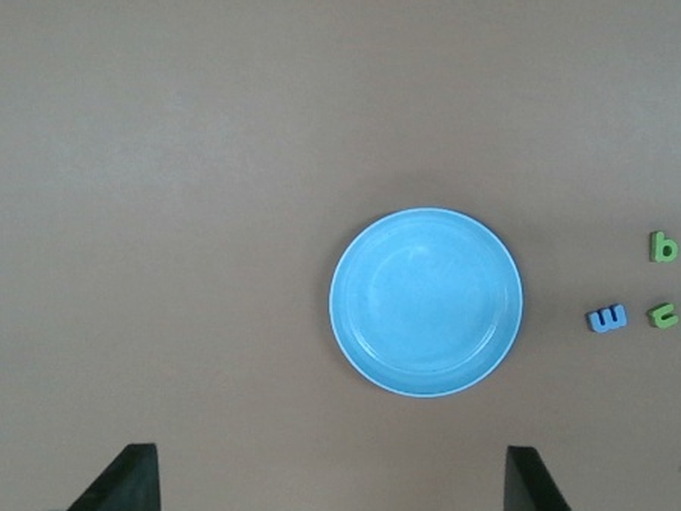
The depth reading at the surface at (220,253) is 63.3 cm.
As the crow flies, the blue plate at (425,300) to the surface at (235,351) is 21.3 cm.
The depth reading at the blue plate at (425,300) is 62.5 cm.
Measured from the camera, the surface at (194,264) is 63.5 cm away.
